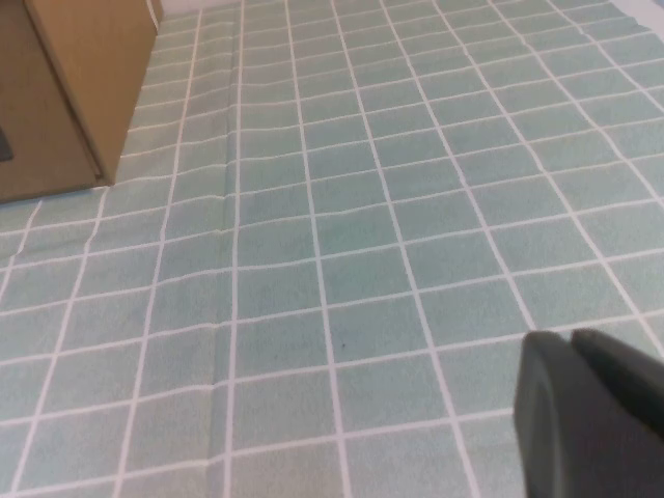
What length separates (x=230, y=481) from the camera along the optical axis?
0.832 feet

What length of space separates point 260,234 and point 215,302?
57mm

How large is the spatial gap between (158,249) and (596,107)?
0.30 m

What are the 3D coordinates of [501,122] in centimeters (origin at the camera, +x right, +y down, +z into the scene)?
(12.0, -9.0, 42.6)

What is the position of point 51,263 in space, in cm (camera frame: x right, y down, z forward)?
(-16.6, 0.4, 38.5)

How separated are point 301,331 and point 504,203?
0.467 feet

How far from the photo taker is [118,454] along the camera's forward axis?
272mm

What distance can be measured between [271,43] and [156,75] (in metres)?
0.11

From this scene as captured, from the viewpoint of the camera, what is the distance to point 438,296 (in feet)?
1.03

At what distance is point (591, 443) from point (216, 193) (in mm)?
368

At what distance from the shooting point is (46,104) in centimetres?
39.5

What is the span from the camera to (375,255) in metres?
0.34

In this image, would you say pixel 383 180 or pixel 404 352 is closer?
pixel 404 352

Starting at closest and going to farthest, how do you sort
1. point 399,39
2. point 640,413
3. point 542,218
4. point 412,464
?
point 640,413 < point 412,464 < point 542,218 < point 399,39

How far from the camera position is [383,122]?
451mm

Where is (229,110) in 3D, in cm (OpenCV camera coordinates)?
(-7.5, -11.7, 50.5)

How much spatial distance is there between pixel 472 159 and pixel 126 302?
0.23 m

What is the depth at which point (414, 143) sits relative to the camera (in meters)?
0.42

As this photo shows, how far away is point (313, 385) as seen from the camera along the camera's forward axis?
0.930ft

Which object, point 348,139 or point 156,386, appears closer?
point 156,386

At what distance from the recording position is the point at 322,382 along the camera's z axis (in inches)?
11.17

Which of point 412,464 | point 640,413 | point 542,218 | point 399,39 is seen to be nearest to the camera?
point 640,413

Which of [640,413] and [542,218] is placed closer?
[640,413]
